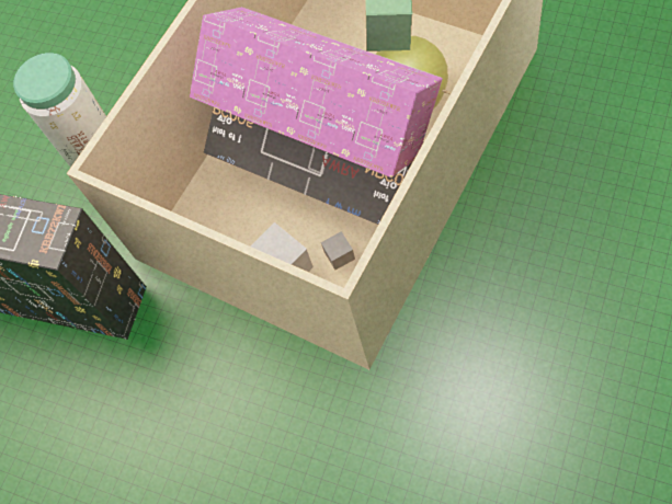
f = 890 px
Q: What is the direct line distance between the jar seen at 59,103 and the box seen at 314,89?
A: 25.5 cm.
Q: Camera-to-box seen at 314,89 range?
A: 71.4 cm.
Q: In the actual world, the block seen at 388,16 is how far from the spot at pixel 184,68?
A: 19.0 cm.
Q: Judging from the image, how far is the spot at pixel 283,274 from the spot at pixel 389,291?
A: 11.9 cm.
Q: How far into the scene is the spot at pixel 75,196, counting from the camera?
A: 91.3 cm.
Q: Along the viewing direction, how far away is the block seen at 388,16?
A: 79.2 cm.
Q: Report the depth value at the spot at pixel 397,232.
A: 69.6 cm.
